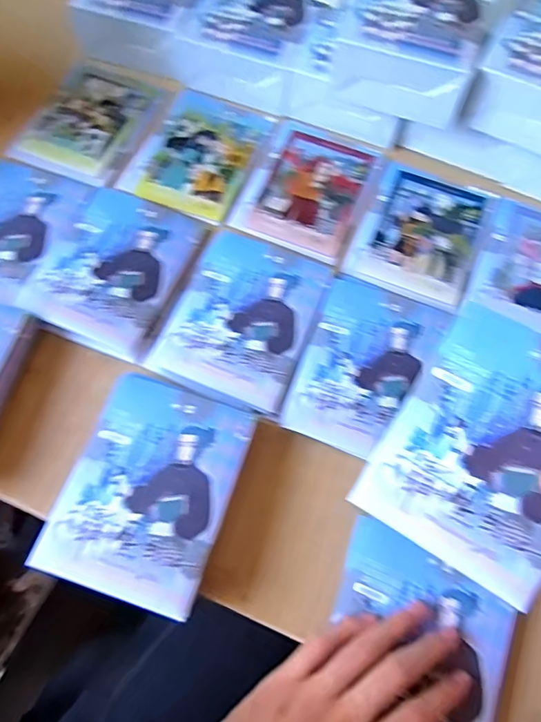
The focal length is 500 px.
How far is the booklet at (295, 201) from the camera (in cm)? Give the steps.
Edges: (339, 136), (280, 246)
Real size ≈ 12.0 cm
Size in the image = √((339 - 280)² + (246 - 136)²) = 125 px
Depth = focal length × real size / size in the image = 500 × 12.0 / 125 = 48.0 cm
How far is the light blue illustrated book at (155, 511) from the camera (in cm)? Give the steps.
Edges: (176, 386), (102, 594)
Real size ≈ 15.7 cm
Size in the image = √((176 - 102)² + (594 - 386)²) = 221 px
Depth = focal length × real size / size in the image = 500 × 15.7 / 221 = 35.5 cm
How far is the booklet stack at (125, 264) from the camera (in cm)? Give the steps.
Edges: (152, 203), (80, 341)
Real size ≈ 13.5 cm
Size in the image = √((152 - 80)² + (341 - 203)²) = 156 px
Depth = focal length × real size / size in the image = 500 × 13.5 / 156 = 43.3 cm
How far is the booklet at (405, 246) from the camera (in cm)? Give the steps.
Edges: (433, 176), (392, 292)
Real size ≈ 11.3 cm
Size in the image = √((433 - 392)² + (292 - 176)²) = 123 px
Depth = focal length × real size / size in the image = 500 × 11.3 / 123 = 45.9 cm
